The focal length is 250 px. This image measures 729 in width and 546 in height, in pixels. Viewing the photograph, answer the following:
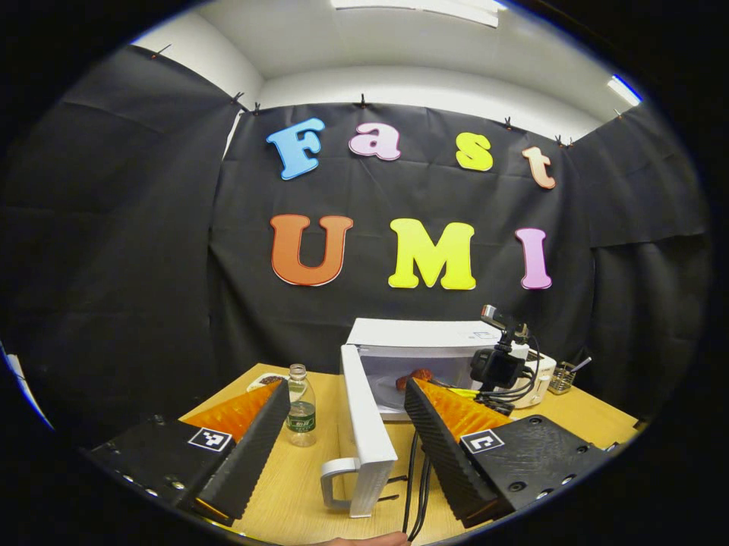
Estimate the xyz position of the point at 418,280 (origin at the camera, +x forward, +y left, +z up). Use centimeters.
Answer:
(85.8, -19.6, -3.2)

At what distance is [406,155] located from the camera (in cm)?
90.0

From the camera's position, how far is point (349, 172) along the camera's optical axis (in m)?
0.891

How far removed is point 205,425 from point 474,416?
12.6cm

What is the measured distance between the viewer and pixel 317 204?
0.872m

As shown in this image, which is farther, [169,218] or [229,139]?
[229,139]

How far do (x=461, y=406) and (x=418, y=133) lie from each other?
3.742 ft

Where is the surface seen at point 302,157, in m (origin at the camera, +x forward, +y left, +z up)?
(0.879, 0.252, 0.547)

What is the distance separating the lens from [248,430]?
0.242 ft

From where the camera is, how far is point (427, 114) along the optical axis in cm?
89.9

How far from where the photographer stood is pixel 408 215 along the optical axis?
89.1 cm

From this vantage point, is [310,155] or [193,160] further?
[310,155]

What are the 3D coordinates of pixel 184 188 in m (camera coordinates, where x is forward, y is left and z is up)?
(0.622, 0.621, 0.338)

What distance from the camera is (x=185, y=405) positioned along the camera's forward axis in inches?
22.99

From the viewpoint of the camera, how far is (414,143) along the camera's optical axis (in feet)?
2.954

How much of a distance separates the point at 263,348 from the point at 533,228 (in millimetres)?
1219

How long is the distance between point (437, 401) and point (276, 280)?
79.0 centimetres

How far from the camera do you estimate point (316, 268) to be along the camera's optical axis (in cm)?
83.7

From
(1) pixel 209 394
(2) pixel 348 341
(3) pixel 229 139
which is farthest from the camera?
(3) pixel 229 139

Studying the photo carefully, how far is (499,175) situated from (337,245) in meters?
0.803

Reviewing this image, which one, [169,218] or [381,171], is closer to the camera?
[169,218]

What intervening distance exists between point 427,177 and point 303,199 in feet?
1.666

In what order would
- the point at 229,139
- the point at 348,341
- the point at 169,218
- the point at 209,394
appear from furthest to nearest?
1. the point at 229,139
2. the point at 209,394
3. the point at 169,218
4. the point at 348,341
